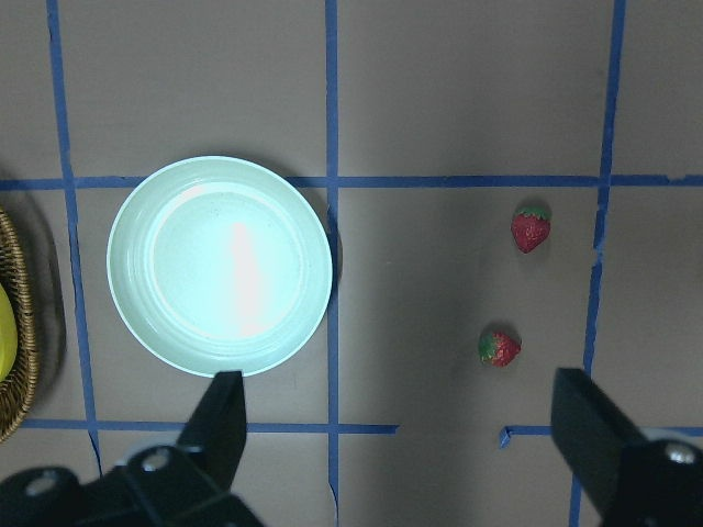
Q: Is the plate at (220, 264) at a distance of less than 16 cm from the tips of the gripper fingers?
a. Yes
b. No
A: b
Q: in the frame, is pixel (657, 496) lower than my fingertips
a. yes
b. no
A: a
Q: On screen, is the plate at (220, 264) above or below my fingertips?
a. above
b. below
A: a
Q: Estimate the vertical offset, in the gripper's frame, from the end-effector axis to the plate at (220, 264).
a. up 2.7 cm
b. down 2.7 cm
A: b
